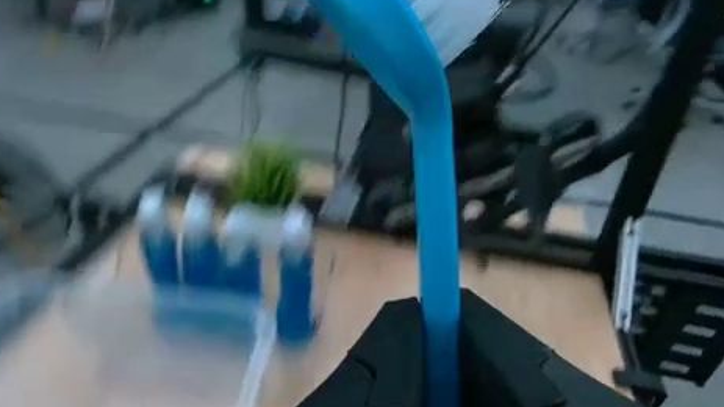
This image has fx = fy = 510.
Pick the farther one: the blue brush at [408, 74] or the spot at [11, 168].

the spot at [11, 168]

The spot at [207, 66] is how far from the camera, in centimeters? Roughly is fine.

385 cm

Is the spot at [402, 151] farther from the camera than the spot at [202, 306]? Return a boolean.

true

